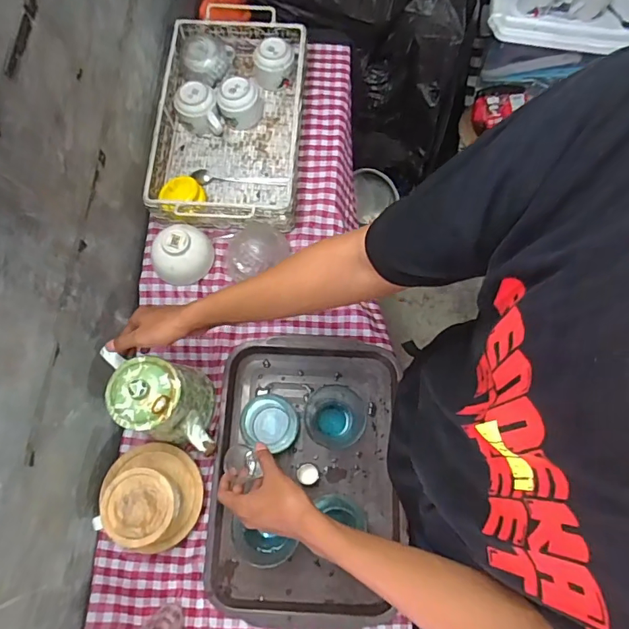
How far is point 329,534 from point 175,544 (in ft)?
1.113

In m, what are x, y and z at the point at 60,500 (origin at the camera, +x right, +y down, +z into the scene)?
(-0.344, 0.251, 0.620)

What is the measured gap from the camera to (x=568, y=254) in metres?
0.260

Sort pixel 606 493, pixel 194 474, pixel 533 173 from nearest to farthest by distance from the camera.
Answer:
pixel 606 493 < pixel 533 173 < pixel 194 474

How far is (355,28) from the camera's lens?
3.264 ft

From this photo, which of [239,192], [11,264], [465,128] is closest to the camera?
[11,264]

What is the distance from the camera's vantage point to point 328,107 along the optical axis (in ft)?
3.096

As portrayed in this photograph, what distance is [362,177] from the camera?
1.504 m

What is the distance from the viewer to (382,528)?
0.745 m

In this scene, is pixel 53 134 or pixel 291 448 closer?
pixel 53 134

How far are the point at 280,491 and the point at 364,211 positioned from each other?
119.6cm

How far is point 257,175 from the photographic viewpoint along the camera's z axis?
0.878m

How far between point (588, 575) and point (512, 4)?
143.3cm

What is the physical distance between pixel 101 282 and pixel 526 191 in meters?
0.612

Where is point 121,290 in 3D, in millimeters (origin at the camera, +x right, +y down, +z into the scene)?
(-320, -40, 755)

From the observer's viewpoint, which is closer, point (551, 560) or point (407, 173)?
point (551, 560)

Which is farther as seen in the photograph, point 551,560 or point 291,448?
point 291,448

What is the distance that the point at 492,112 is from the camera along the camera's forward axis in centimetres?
130.3

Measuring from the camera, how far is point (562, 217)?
0.866ft

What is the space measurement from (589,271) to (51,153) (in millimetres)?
577

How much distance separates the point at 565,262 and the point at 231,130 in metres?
0.789

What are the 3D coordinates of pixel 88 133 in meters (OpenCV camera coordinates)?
(-0.314, -0.252, 0.629)

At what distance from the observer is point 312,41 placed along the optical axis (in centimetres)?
98.3
